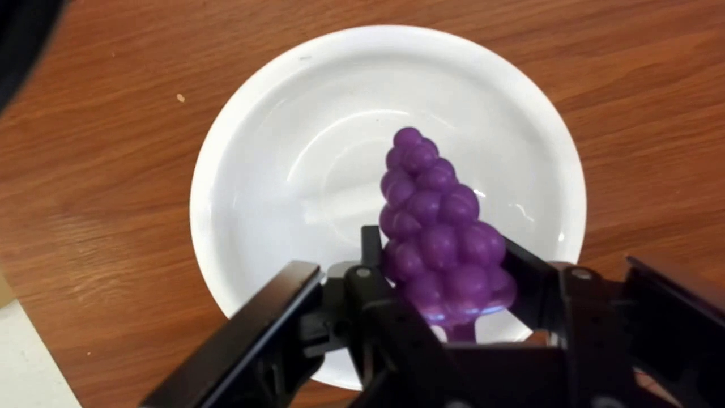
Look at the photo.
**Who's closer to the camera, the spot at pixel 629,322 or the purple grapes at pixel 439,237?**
The spot at pixel 629,322 is nearer the lens.

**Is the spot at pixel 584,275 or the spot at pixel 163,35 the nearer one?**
Closer: the spot at pixel 584,275

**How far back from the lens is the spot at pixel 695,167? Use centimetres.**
It's 27.5 centimetres away.

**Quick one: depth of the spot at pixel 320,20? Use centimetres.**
Roughly 26.0 centimetres.

